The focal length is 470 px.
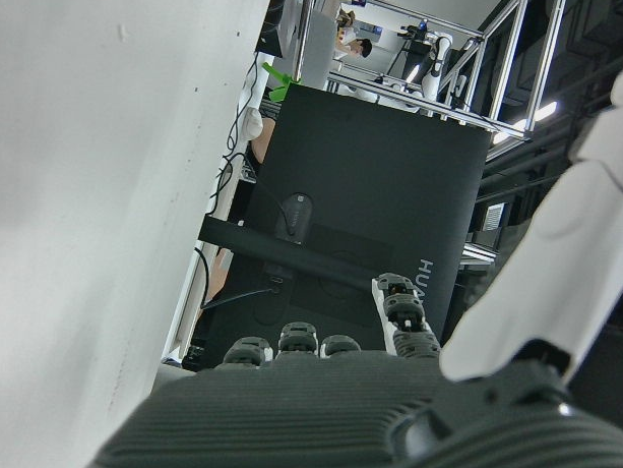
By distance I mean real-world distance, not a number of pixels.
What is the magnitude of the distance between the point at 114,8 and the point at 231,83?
0.252m

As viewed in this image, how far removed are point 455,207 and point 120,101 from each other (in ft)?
1.750

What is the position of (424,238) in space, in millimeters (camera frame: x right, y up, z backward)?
(158, -6, -662)

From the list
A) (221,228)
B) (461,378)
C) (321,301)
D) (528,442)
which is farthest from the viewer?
(321,301)

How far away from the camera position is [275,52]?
84.3cm

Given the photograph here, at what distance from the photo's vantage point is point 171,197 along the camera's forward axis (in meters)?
0.362

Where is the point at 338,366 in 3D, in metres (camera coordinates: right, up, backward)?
(0.006, -0.028, -0.100)

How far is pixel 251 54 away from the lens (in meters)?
0.495

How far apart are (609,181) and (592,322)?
26mm

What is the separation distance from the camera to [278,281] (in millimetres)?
661

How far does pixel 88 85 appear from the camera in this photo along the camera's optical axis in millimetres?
196

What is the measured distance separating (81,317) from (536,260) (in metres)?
0.243

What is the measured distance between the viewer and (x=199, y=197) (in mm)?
457

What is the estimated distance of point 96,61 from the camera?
19.6 cm

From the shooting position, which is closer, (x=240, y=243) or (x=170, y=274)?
(x=170, y=274)

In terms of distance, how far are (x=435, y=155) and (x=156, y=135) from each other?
1.585ft

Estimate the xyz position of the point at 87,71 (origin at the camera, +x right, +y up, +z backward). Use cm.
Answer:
(-9.2, 6.6, -19.2)

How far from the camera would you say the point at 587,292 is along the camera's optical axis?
85mm

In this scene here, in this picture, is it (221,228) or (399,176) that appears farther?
(399,176)

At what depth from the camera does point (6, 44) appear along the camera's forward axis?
14.2 cm

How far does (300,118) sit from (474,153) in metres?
0.257

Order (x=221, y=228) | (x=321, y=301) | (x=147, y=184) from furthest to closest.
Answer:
(x=321, y=301)
(x=221, y=228)
(x=147, y=184)

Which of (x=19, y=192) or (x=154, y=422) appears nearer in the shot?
(x=154, y=422)
